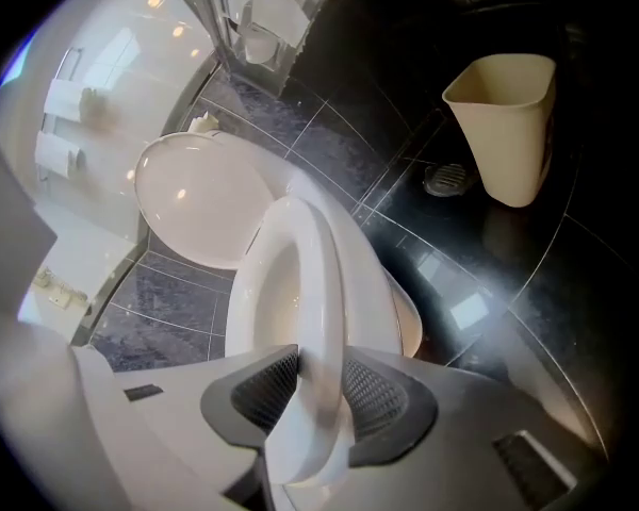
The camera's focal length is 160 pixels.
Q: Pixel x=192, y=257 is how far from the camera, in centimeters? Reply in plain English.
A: Its depth is about 42.5 centimetres.
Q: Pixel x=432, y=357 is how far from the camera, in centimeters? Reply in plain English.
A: Its depth is about 32.0 centimetres.
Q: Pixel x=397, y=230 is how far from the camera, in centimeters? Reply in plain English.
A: Its depth is about 55.2 centimetres.
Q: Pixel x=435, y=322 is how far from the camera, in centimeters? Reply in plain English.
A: Its depth is about 35.5 centimetres.
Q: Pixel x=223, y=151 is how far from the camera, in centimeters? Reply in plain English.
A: Its depth is about 31.9 centimetres.
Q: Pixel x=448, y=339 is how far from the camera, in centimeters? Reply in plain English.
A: Its depth is about 30.9 centimetres.
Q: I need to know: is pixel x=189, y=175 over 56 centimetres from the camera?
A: no
